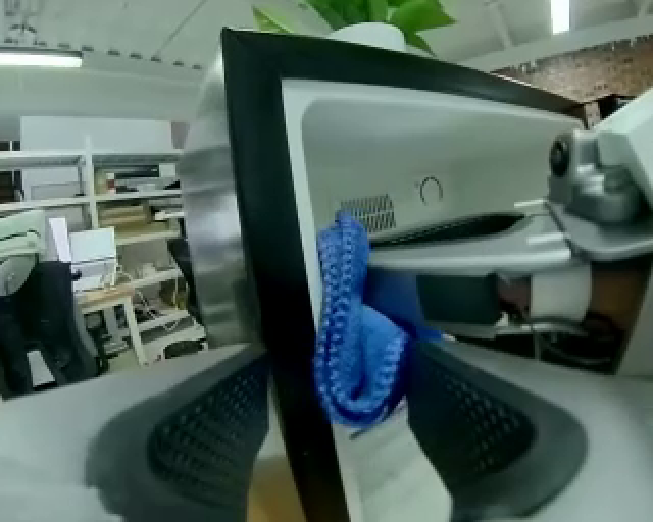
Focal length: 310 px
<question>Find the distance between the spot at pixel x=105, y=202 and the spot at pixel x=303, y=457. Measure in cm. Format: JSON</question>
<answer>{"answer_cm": 319.2}</answer>
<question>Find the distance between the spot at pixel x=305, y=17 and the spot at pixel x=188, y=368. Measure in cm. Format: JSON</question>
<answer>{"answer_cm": 307.8}</answer>
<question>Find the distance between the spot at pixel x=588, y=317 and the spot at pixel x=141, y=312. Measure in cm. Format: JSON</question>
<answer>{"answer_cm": 356.8}</answer>
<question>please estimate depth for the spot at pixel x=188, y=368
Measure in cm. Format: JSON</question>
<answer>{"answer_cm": 7.6}</answer>
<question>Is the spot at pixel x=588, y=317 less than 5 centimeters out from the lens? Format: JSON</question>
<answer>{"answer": false}</answer>
